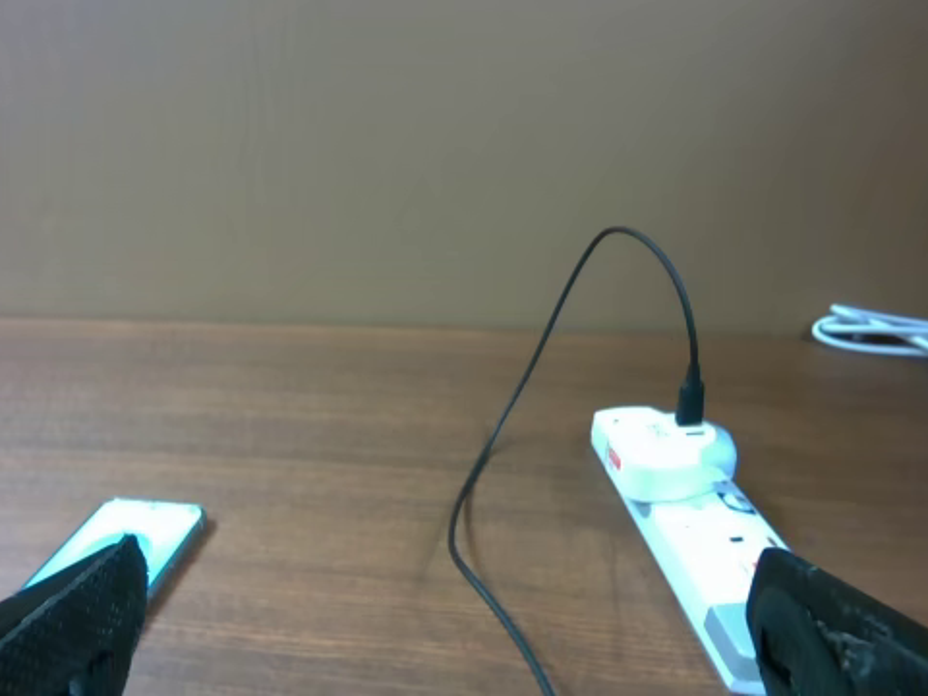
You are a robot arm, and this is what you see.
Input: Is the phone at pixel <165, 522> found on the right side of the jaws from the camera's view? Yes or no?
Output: No.
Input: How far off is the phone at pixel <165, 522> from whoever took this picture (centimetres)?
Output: 36.7
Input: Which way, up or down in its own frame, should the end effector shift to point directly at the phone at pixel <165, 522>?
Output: down
